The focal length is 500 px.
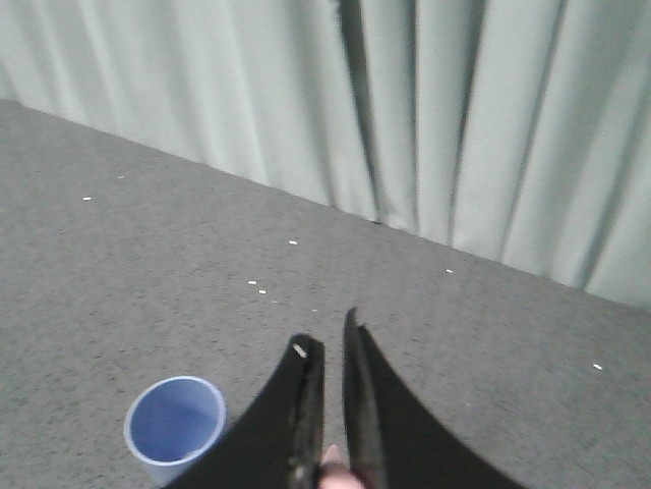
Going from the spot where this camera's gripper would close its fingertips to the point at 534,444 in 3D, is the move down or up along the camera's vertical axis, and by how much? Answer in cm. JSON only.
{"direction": "down", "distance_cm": 17.8}

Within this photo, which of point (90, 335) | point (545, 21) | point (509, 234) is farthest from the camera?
point (509, 234)

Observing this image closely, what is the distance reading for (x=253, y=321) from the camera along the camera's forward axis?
621mm

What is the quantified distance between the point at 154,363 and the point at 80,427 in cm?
9.4

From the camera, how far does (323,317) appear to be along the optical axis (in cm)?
62.6

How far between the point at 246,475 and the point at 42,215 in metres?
0.833

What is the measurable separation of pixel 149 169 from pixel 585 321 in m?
0.711

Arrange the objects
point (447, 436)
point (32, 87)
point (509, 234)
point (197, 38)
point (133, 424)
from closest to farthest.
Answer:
1. point (447, 436)
2. point (133, 424)
3. point (509, 234)
4. point (197, 38)
5. point (32, 87)

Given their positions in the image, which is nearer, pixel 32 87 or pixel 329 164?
pixel 329 164

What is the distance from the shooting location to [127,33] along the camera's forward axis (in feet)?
2.542

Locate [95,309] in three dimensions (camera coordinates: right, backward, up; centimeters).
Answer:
(-28.6, -63.6, -9.6)

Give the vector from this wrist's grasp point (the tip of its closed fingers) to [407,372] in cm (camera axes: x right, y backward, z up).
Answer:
(9.3, -44.9, -12.5)

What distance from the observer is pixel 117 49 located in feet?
2.649

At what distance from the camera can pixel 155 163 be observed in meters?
0.892

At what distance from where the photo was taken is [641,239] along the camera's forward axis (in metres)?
0.575

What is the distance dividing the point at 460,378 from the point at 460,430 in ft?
0.203

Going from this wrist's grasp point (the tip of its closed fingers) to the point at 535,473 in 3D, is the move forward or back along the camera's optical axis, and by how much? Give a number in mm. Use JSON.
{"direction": "forward", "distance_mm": 364}

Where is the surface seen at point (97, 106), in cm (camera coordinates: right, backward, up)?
(-41.6, -93.2, 23.3)

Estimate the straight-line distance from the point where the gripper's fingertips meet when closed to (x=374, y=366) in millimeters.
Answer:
24

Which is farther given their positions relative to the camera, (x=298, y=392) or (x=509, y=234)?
(x=509, y=234)

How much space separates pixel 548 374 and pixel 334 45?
0.451 metres

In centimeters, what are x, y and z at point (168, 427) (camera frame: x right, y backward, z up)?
(-13.7, -44.8, -17.2)

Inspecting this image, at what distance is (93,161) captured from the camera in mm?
895

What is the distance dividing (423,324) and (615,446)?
0.742ft

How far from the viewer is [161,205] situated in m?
0.800

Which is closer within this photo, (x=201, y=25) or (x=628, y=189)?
(x=628, y=189)

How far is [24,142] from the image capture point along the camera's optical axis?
94.6 cm
